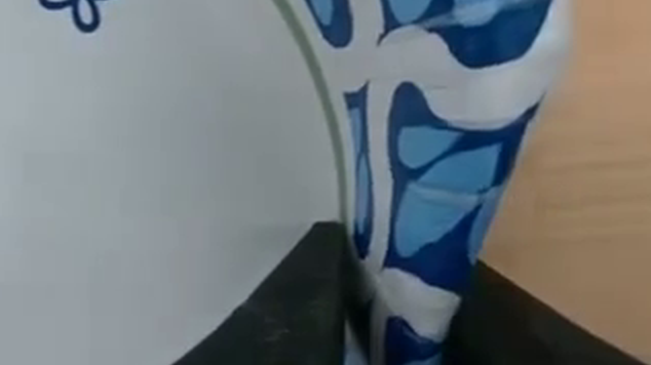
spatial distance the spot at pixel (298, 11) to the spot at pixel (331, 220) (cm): 3.3
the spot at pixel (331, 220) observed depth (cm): 10.8
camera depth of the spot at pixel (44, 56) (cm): 11.0
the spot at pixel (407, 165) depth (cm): 7.7
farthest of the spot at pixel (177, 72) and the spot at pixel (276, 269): spot at pixel (177, 72)
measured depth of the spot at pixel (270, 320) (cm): 7.2
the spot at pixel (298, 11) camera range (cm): 9.9
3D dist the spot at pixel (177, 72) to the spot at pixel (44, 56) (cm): 2.3
